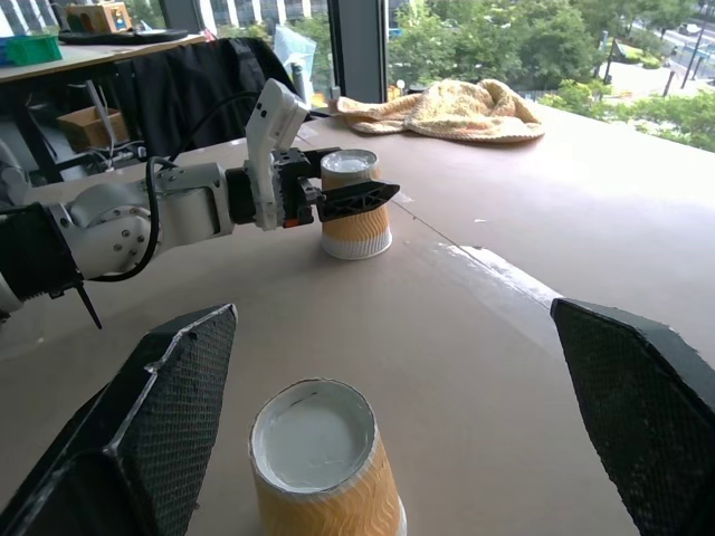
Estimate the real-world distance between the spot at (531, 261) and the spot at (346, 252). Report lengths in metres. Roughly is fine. 0.16
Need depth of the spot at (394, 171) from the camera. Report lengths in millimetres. 562
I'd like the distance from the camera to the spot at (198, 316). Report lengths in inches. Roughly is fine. 3
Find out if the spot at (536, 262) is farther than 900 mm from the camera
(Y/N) N
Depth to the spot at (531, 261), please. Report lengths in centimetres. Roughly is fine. 39
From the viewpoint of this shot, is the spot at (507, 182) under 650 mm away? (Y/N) Y
